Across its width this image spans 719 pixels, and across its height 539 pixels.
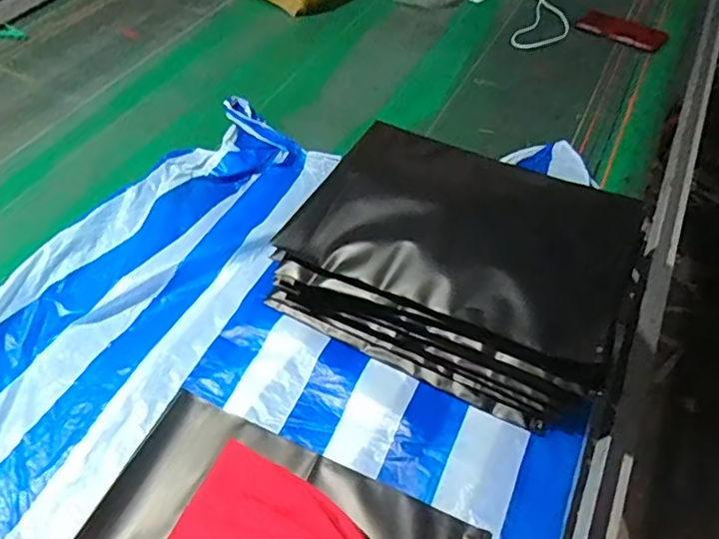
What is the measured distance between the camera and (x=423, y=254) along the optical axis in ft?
1.96

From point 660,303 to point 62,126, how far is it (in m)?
0.91

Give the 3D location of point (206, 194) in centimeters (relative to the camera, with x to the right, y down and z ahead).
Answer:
(-21.1, -10.4, 81.1)

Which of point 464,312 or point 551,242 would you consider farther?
point 551,242

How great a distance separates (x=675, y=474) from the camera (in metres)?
1.50

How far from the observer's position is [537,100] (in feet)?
3.34

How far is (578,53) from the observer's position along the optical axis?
1103mm

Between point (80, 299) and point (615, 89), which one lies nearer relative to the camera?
point (80, 299)

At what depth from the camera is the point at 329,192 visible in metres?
0.66

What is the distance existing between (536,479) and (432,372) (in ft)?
0.49

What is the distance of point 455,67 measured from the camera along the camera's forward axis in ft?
3.41

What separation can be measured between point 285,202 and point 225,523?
427 mm

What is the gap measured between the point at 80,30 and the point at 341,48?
0.49 meters

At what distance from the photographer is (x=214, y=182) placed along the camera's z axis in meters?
0.82

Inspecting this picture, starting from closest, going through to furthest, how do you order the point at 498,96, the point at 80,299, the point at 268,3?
the point at 80,299 → the point at 498,96 → the point at 268,3

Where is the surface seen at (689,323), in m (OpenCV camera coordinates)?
(0.977, 0.161, 1.747)

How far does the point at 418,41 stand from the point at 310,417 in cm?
77.5

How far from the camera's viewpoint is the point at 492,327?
54.2 centimetres

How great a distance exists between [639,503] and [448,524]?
1.11 m

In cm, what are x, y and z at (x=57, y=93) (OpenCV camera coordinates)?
(-51.2, -29.9, 100.1)

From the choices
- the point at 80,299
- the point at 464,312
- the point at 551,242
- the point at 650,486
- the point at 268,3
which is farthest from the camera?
the point at 650,486

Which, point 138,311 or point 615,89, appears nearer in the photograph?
point 138,311

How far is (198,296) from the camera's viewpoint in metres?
0.73
